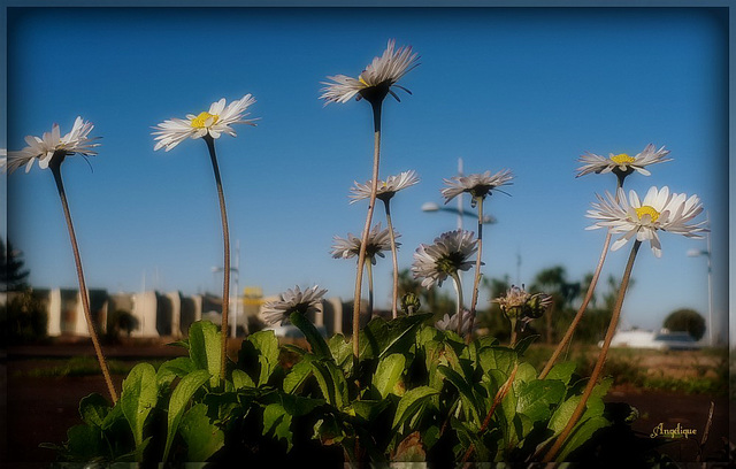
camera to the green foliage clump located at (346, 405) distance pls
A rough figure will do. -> I'd say 23 cm.
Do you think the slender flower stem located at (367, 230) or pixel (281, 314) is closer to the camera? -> That's the slender flower stem located at (367, 230).
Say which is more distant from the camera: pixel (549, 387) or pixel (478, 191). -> Pixel (478, 191).
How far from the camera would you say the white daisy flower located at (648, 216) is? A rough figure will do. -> About 22 cm from the camera.
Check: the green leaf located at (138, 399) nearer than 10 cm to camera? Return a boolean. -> False
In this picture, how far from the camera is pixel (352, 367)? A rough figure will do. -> About 24 cm from the camera.
